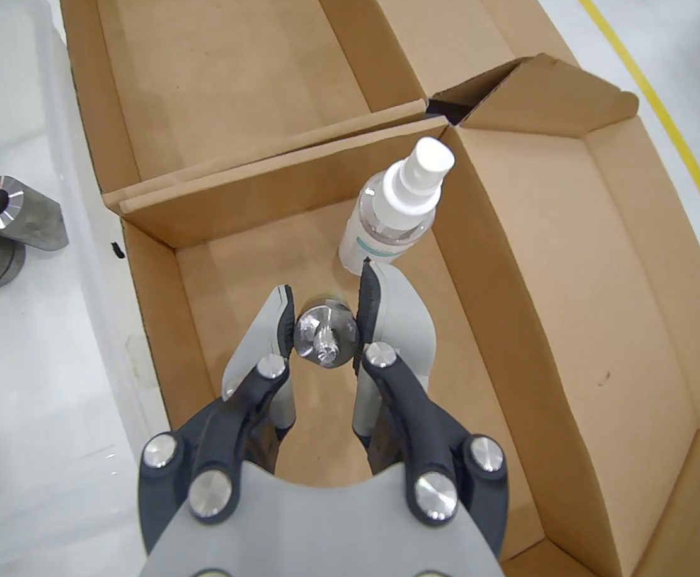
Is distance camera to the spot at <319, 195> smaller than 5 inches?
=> nope
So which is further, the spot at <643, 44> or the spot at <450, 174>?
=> the spot at <643, 44>
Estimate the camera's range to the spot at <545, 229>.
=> about 8.3 inches
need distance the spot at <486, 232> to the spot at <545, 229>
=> about 1.9 inches
